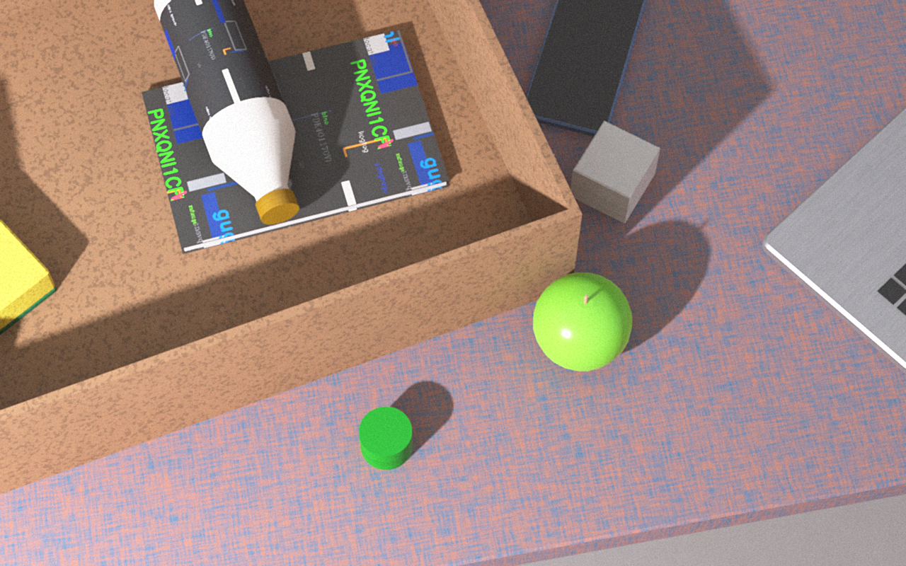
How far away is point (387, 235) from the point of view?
1421mm

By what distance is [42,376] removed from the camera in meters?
1.37

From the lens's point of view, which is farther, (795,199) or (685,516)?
(795,199)

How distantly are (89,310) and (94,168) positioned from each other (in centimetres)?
12.3

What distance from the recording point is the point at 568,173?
1.45 m

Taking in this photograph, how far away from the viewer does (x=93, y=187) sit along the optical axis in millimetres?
1439

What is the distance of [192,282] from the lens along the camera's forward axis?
4.605 feet

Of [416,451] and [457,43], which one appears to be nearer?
[416,451]

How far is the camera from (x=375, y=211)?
1.43 m

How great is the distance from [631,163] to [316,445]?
318 mm

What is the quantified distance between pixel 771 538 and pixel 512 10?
799 millimetres

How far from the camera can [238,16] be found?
142.1 cm

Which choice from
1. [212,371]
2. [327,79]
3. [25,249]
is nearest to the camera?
[212,371]

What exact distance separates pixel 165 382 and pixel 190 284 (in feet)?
0.47

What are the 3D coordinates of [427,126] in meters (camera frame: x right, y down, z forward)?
(-0.020, -0.122, 1.452)

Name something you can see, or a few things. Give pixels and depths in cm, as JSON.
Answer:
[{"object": "cylinder", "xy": [386, 438], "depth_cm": 132.2}, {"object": "block", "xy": [614, 171], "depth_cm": 140.1}]

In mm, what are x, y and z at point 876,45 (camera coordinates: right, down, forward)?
(343, -192, 1501)

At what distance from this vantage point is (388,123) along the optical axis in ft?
4.77
